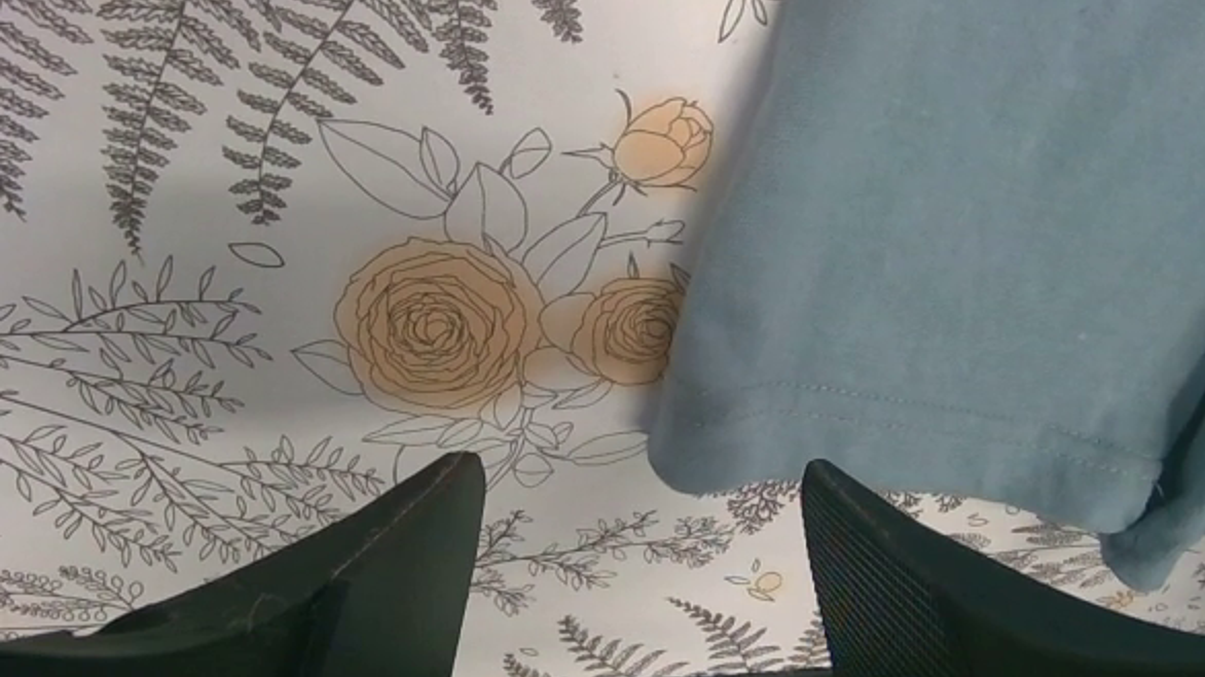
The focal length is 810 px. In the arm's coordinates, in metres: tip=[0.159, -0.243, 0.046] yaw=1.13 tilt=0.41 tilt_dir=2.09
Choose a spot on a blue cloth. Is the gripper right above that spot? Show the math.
Blue cloth: pixel (1008, 252)
Spot straight below the gripper: (601, 386)
Offset right in the image ≈ 0.091 m
Offset up in the image ≈ 0.024 m
Image right, in the arm's axes = (cos(yaw), sin(yaw)) = (cos(1.13), sin(1.13)) = (0.427, 0.904)
Image up, in the arm's axes = (-sin(yaw), cos(yaw)) = (-0.904, 0.427)
Move = offset right * image right + offset up * image up = 0.091 * (0.427, 0.904) + 0.024 * (-0.904, 0.427) = (0.017, 0.093) m
New position = tip + move = (0.159, -0.243) + (0.017, 0.093) = (0.176, -0.150) m
Length of the move = sqrt(0.017^2 + 0.093^2) = 0.095 m
Lined up (within 0.02 m)? 0.095 >= 0.02, so no
